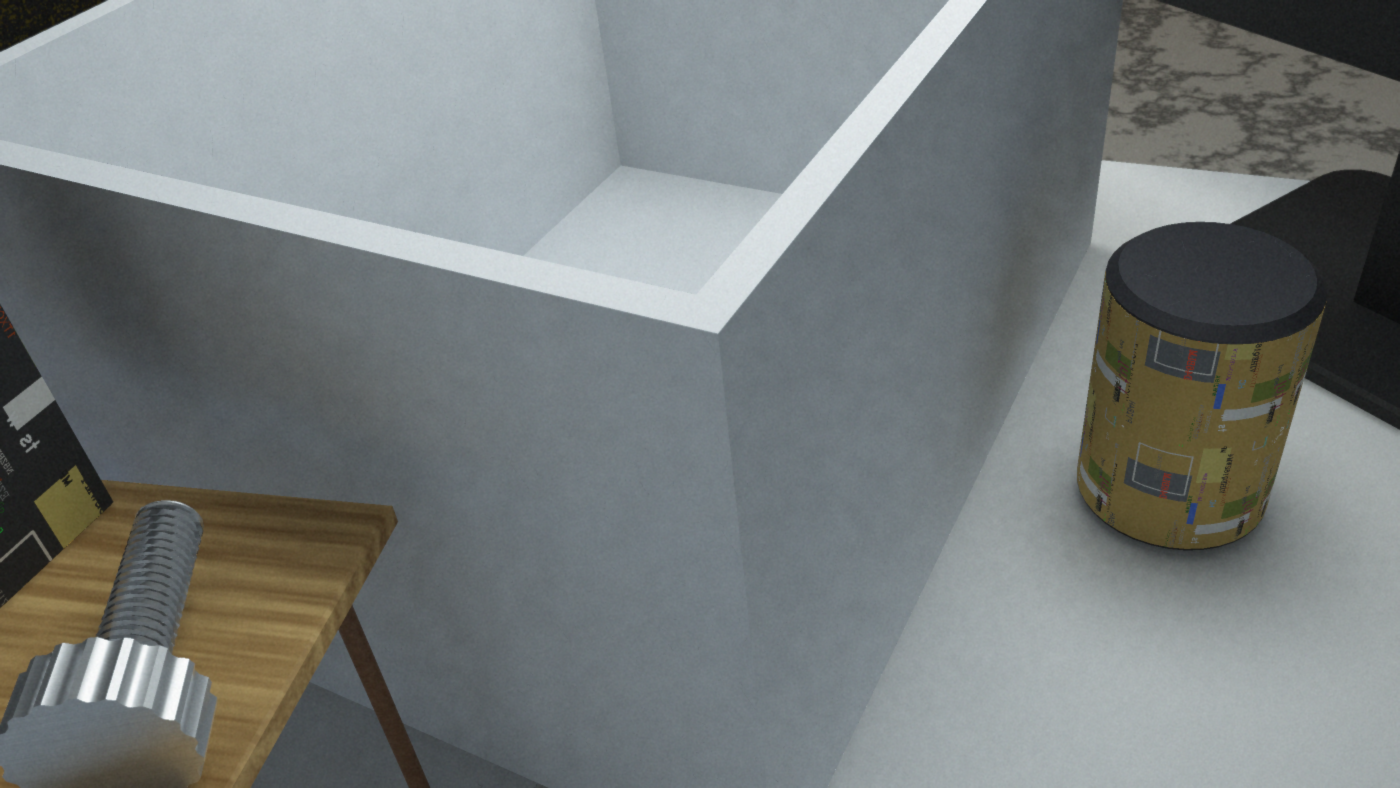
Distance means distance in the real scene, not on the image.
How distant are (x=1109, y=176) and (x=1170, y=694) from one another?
1.196 ft

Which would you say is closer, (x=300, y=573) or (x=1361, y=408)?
(x=300, y=573)

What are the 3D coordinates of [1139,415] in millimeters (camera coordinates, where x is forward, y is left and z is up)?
(436, -161, -8)

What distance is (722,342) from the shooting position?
24.1cm

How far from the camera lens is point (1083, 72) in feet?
1.68

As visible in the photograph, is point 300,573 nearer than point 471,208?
Yes

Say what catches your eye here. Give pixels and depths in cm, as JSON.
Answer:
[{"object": "bolt", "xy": [121, 685], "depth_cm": 22.8}]

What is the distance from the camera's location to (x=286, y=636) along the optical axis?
28.0cm

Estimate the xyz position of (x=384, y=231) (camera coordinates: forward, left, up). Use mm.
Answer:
(282, 75, 39)

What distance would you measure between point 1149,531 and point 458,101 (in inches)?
15.04

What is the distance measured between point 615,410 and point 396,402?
2.86 inches

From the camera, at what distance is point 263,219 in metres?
0.29

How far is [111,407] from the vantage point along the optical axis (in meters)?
0.39

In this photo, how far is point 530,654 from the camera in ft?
1.18

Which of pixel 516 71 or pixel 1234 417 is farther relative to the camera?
pixel 516 71

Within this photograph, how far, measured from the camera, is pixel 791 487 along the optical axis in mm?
299

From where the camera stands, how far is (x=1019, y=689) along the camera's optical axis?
42.7 cm

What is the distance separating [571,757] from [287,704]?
0.458 feet
